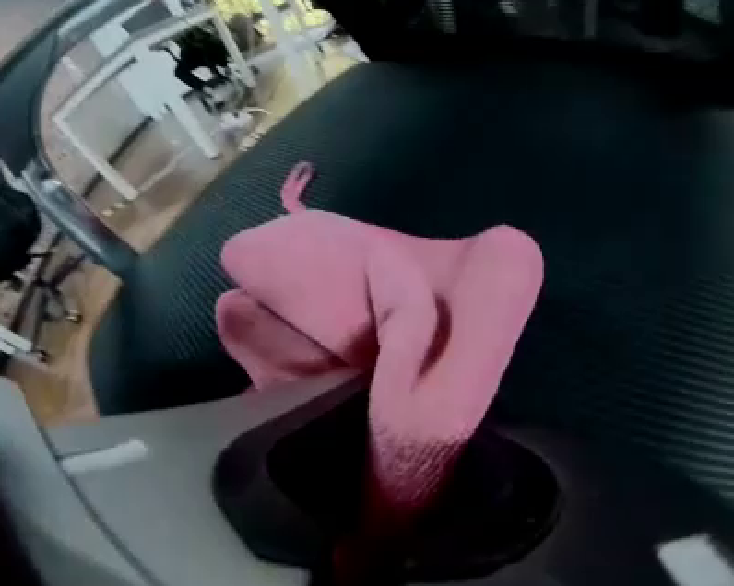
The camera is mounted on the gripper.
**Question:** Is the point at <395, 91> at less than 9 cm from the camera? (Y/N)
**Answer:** N.

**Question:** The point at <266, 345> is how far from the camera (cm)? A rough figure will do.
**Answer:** It's about 13 cm away.

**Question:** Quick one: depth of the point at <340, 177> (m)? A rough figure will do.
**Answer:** Somewhere near 0.18 m.

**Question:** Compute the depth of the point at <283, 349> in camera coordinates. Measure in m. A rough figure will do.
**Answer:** It's roughly 0.12 m from the lens.

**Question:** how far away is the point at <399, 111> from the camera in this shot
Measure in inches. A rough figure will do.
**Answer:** 7 in from the camera.

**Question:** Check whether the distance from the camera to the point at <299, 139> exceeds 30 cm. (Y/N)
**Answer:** N.

